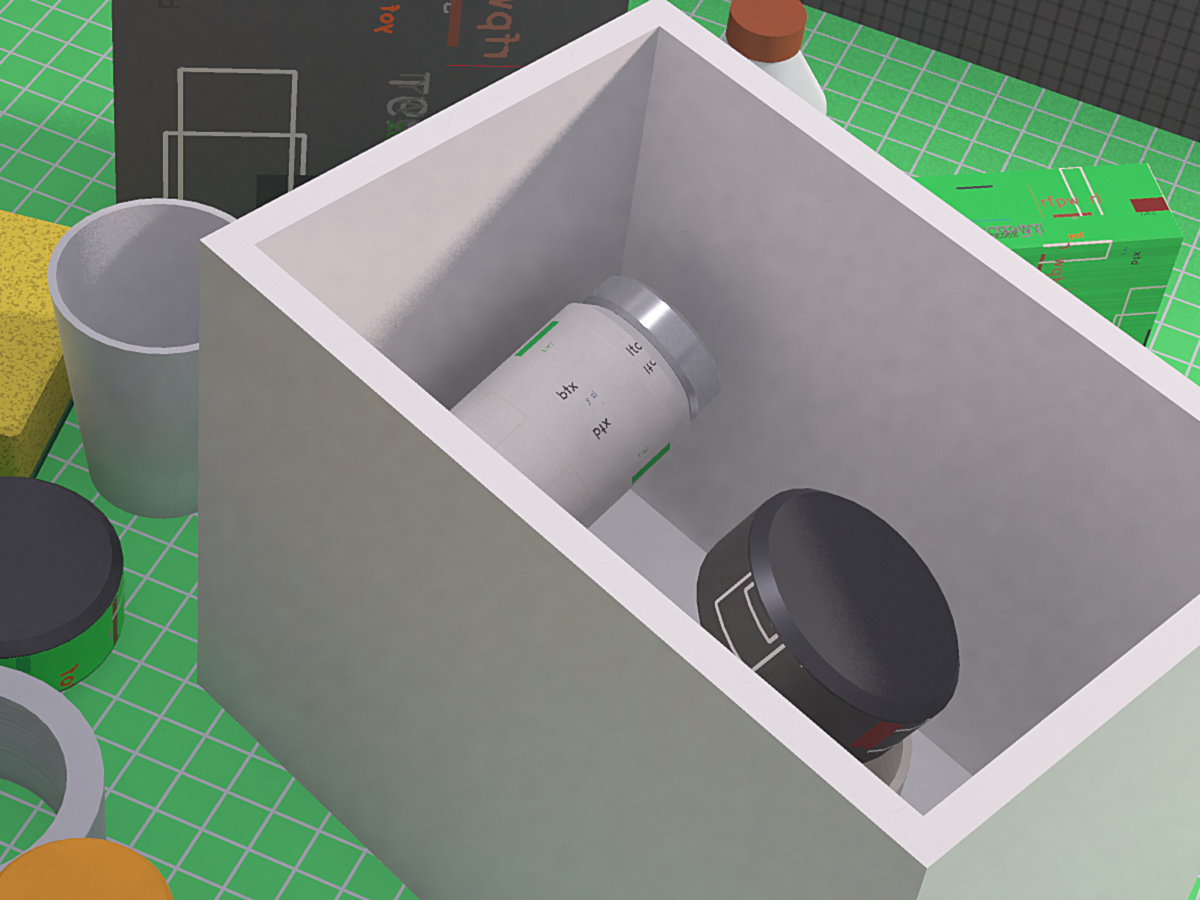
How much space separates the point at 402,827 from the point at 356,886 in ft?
0.11

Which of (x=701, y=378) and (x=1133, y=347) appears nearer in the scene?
(x=1133, y=347)

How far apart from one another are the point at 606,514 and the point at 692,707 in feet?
1.05

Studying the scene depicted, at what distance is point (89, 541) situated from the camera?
102.6 centimetres

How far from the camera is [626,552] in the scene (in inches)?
43.02

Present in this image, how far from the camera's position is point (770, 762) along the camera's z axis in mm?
773

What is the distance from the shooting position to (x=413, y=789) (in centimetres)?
94.3

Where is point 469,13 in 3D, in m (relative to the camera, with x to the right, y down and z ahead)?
(-0.050, -0.167, 1.092)

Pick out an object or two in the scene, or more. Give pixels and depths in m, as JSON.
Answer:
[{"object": "can", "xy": [833, 617], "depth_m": 0.871}]

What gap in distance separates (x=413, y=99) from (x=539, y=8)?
0.214 ft

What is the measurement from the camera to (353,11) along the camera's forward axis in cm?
108.6

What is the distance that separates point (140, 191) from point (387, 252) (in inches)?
9.68

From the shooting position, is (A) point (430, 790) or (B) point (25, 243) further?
(B) point (25, 243)

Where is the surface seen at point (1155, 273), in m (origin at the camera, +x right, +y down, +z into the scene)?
(0.194, -0.062, 0.998)

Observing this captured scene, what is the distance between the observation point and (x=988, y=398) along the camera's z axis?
932mm

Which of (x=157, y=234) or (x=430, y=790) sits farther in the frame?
(x=157, y=234)

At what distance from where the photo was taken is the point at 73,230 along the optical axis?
3.406 ft

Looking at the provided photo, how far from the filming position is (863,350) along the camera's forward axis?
968 millimetres
